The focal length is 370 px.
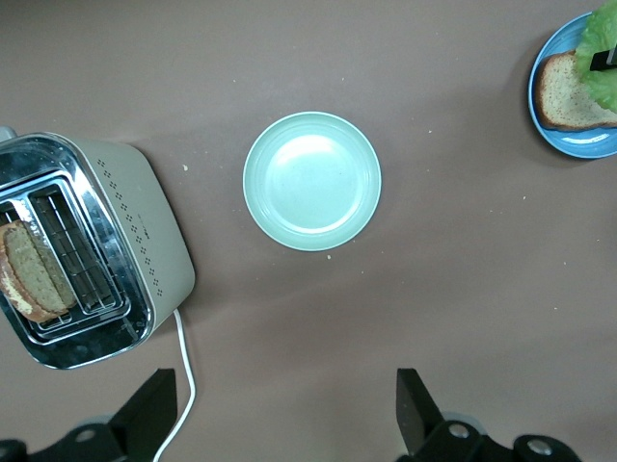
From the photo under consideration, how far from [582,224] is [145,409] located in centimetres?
66.2

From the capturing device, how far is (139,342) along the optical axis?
411mm

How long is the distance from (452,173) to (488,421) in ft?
1.40

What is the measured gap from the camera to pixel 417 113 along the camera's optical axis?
0.54 meters

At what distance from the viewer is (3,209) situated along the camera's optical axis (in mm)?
385

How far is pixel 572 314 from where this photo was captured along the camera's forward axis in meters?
0.60

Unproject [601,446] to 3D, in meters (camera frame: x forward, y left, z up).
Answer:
(0.641, -0.498, -0.364)

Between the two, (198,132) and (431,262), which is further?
(431,262)

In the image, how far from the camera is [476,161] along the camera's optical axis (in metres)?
0.56

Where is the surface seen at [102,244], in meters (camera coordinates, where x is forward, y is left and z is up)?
(0.386, 0.217, -0.010)

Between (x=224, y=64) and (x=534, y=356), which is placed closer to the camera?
(x=224, y=64)

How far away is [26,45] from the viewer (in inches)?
20.44

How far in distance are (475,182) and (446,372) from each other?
31.2cm

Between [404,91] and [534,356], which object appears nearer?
[404,91]

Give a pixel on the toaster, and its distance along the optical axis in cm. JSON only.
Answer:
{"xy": [135, 221], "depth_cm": 42.9}

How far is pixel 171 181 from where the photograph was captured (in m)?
0.56

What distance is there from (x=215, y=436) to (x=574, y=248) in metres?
0.66

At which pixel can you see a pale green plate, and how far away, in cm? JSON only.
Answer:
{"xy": [310, 181], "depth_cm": 55.1}

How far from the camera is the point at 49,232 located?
1.301ft
